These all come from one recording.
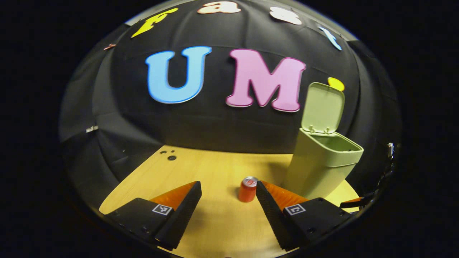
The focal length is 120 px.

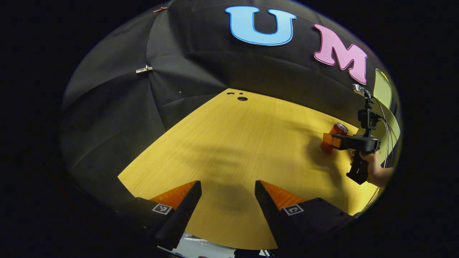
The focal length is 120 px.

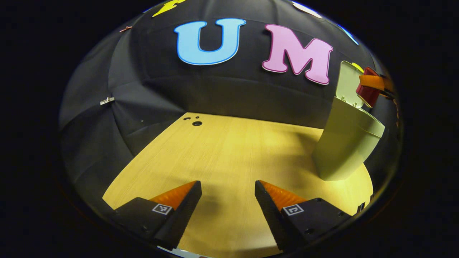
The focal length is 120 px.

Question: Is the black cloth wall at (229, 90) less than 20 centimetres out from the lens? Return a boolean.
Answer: false

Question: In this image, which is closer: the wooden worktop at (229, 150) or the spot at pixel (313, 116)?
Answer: the wooden worktop at (229, 150)

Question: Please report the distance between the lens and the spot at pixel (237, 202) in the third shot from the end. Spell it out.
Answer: thirty-six centimetres

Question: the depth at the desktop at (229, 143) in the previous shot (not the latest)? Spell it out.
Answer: thirty-four centimetres

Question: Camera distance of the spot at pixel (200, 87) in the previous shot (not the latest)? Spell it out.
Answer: sixty-seven centimetres

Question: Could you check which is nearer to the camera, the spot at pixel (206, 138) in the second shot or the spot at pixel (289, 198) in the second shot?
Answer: the spot at pixel (289, 198) in the second shot

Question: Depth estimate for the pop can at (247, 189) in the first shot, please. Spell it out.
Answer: thirty-two centimetres

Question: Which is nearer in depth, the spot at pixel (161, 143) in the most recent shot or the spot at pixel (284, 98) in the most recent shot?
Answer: the spot at pixel (161, 143) in the most recent shot

